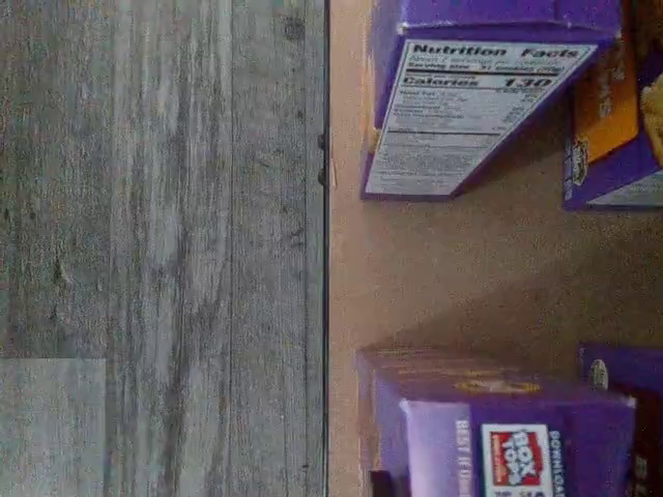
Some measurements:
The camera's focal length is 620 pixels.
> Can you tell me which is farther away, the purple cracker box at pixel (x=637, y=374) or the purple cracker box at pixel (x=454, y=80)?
the purple cracker box at pixel (x=637, y=374)
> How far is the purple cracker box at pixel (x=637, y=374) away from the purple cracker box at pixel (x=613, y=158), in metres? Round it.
approximately 0.09m
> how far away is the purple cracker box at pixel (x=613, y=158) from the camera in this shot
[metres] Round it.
approximately 0.27m
